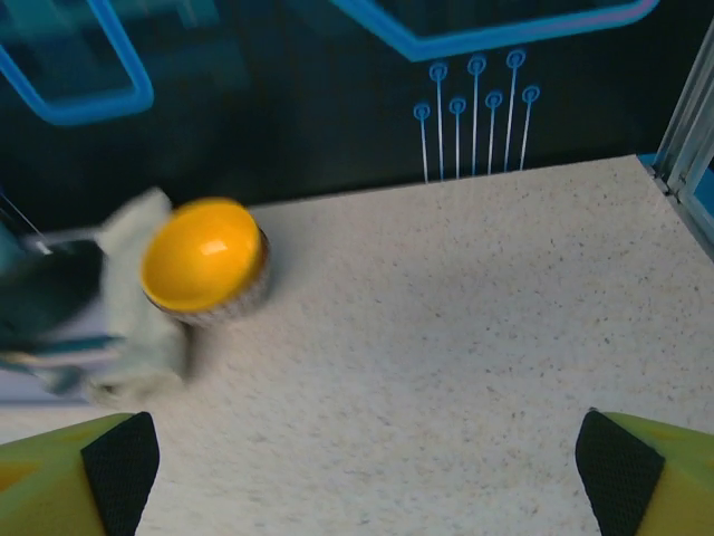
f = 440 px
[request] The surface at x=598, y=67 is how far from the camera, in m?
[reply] approx. 0.421 m
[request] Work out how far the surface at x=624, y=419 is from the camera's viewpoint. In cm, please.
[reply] approx. 8.3 cm
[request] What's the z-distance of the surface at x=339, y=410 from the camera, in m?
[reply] approx. 0.352 m
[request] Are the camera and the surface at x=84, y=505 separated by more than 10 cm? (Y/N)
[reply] N
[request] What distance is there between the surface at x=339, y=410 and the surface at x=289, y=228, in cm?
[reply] approx. 22.8 cm
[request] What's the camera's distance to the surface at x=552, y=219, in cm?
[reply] approx. 44.2 cm
